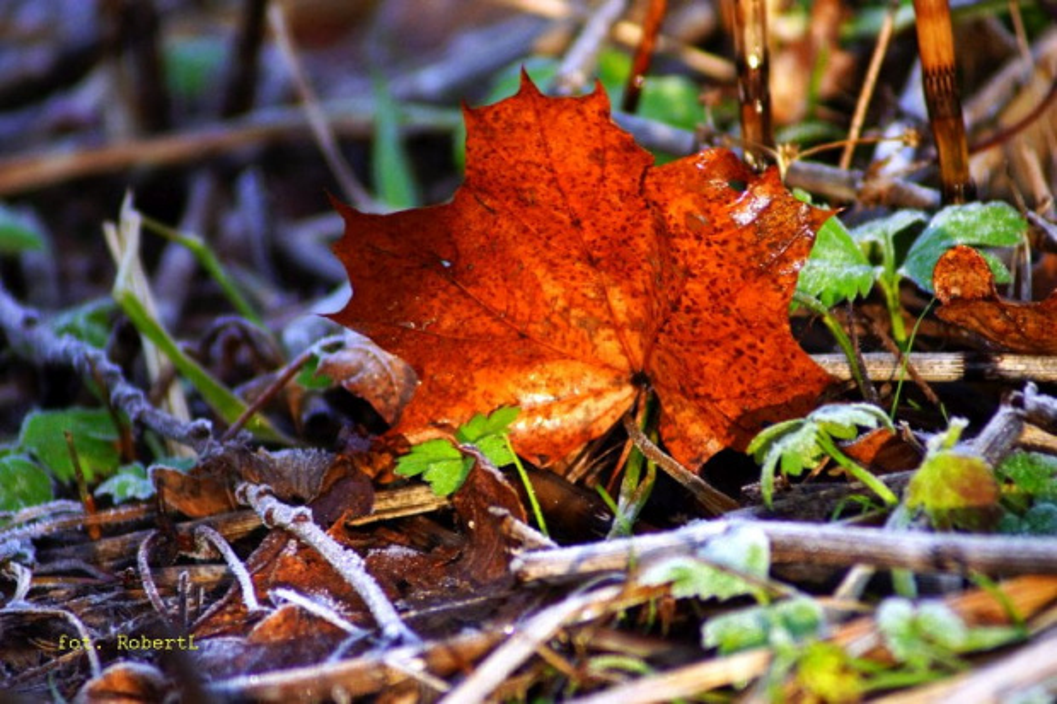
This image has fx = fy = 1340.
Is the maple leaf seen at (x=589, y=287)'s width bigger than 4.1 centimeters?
Yes
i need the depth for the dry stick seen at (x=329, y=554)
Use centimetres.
24.5 centimeters
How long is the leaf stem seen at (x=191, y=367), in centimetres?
5.2 centimeters
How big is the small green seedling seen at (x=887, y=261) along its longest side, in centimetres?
4.8 centimeters
